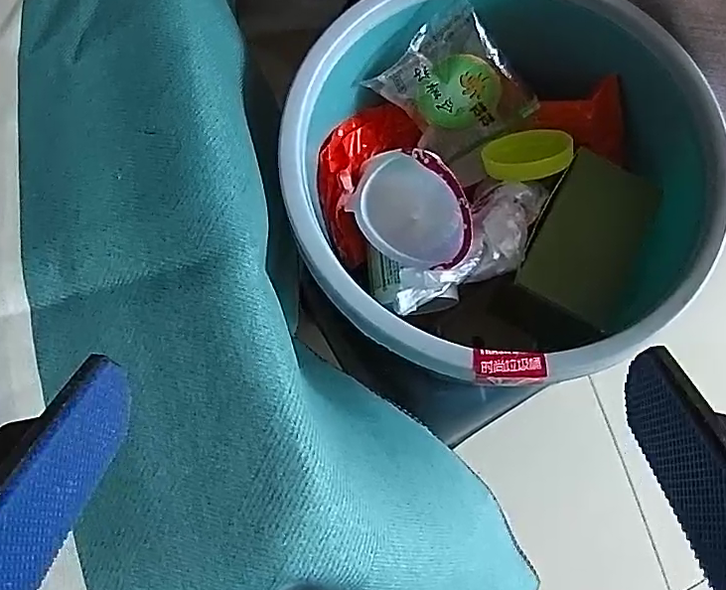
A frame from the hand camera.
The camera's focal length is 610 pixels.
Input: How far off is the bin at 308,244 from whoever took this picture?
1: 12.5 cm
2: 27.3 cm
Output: 2
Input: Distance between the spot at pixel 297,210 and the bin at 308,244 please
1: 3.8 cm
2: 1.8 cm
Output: 2
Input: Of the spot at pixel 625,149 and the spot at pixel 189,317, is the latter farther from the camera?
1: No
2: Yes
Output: 1
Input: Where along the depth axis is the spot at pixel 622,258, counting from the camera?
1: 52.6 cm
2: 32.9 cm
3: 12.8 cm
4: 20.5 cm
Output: 2
